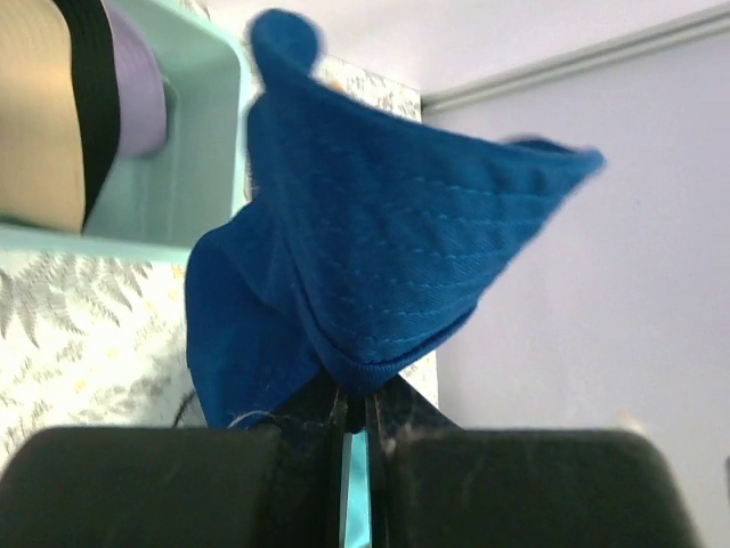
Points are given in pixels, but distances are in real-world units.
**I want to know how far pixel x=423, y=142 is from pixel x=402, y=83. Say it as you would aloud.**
eighty-eight centimetres

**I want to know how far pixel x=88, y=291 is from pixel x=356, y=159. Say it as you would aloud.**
forty-seven centimetres

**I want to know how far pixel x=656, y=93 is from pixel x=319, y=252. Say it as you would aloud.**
eighty-five centimetres

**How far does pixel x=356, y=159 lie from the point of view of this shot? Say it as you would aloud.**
seven centimetres

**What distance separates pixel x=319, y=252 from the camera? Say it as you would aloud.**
eight centimetres

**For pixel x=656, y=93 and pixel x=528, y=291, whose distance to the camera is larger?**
pixel x=528, y=291

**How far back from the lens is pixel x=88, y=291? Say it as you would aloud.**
forty-four centimetres

